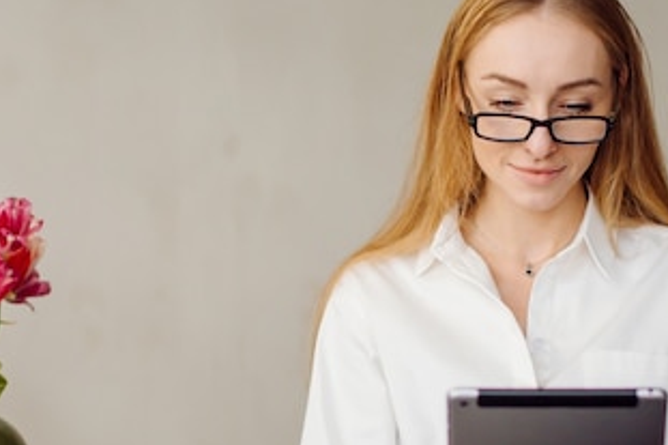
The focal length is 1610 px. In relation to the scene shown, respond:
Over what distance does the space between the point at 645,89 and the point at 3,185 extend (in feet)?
3.52

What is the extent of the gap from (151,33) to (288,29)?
286 millimetres

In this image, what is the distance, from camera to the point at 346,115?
2.99 metres

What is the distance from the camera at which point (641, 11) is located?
137 inches

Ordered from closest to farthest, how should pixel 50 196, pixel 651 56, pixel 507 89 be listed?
pixel 507 89 < pixel 50 196 < pixel 651 56

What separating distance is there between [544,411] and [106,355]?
1.19 m

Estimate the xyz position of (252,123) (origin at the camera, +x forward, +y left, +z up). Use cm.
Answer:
(286, 14, 17)

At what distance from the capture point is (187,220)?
9.11 ft

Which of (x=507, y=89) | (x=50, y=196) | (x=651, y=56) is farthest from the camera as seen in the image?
(x=651, y=56)

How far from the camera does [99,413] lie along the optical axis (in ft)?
8.75

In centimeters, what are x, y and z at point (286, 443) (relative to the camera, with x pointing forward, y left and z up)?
(288, 8, -40)

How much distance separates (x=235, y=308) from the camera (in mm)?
2827

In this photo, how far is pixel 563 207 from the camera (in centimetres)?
210

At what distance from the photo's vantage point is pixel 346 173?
2984mm

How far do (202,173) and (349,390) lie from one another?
2.76 ft

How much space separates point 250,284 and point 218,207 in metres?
0.15

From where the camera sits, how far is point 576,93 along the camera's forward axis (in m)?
1.93

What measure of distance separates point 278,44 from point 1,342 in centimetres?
75

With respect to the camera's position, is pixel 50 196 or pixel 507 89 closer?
pixel 507 89

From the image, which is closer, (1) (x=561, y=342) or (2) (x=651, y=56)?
(1) (x=561, y=342)

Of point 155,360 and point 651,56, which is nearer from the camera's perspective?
point 155,360

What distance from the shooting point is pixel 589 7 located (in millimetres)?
1961

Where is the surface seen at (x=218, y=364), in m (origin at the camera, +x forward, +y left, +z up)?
(2.81, 0.20, -0.25)
